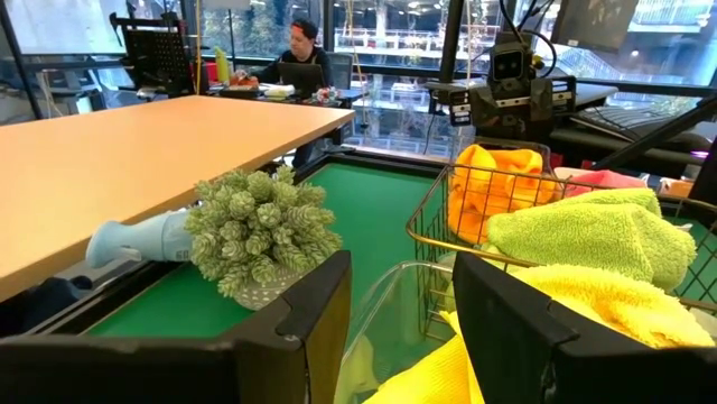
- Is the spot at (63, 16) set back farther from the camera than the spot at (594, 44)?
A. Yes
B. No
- A
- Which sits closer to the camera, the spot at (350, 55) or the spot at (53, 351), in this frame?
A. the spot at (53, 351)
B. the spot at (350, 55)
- A
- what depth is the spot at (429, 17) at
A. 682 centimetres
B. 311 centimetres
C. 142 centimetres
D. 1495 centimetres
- B
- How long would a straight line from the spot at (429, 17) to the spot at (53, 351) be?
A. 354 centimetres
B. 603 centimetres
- A
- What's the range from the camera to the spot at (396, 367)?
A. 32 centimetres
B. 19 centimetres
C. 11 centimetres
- A
